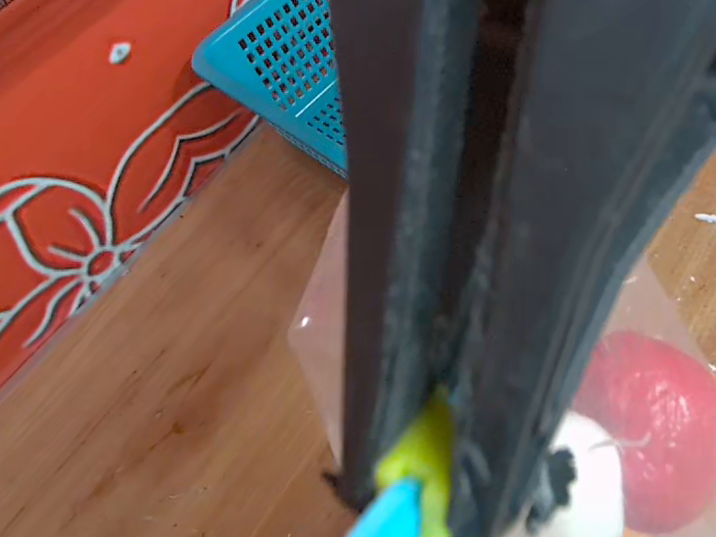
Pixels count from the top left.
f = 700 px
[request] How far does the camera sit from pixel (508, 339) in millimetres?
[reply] 65
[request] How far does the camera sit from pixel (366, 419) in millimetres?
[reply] 75
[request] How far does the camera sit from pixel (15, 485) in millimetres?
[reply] 552
